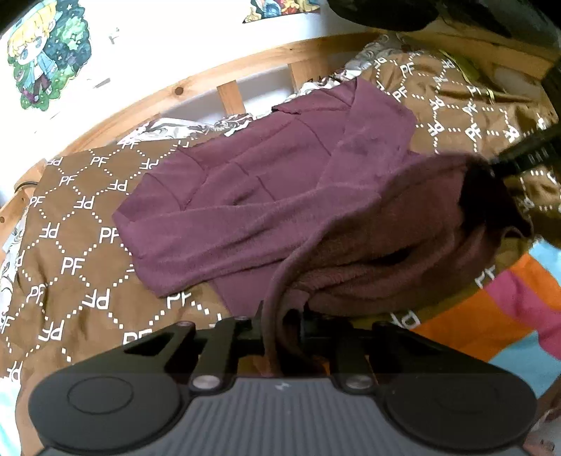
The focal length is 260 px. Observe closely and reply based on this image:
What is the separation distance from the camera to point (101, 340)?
0.675 feet

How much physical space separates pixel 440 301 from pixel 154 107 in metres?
0.628

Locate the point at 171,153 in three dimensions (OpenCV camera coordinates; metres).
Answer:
(-0.213, -0.172, 0.444)

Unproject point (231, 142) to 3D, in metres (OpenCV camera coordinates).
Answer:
(-0.093, -0.180, 0.434)

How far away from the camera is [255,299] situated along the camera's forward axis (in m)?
0.243

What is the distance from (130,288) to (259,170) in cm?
24.2

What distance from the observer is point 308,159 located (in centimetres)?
38.0

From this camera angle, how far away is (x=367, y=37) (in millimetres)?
551

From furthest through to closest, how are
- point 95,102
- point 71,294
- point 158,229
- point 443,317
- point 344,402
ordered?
point 95,102 → point 158,229 → point 71,294 → point 443,317 → point 344,402

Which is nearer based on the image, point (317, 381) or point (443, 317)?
point (317, 381)

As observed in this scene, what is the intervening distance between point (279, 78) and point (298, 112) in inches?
9.32

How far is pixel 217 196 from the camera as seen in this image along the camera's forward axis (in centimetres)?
34.7

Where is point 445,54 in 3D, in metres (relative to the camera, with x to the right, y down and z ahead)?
(0.363, -0.420, 0.377)

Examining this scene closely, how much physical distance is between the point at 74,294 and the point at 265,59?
0.611 meters

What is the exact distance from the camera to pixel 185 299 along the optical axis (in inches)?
10.52

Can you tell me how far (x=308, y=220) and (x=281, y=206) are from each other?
1.51 inches

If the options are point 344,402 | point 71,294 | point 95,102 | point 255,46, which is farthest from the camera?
point 255,46

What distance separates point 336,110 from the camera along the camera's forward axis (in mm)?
410

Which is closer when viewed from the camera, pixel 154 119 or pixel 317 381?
pixel 317 381

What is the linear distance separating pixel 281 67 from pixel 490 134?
0.512 metres

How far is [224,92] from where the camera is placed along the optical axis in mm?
526

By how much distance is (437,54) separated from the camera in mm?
380

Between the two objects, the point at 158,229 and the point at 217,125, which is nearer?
the point at 158,229
